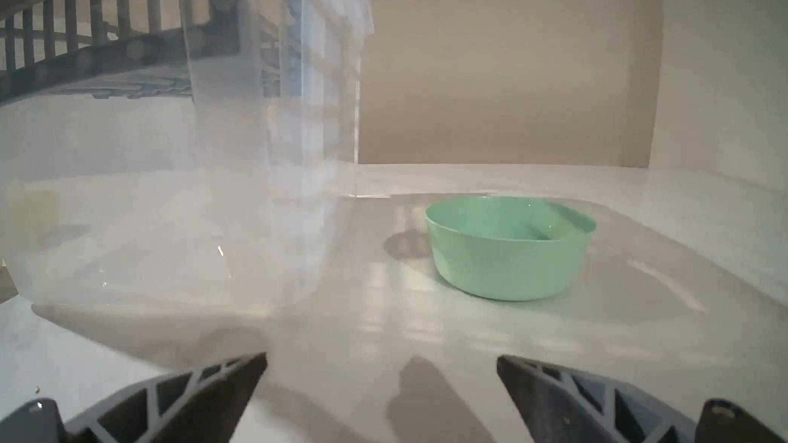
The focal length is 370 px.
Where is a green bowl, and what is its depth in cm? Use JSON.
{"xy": [497, 247], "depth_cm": 20.9}
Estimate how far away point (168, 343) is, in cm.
19.3
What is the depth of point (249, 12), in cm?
14.9
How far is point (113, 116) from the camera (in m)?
0.168
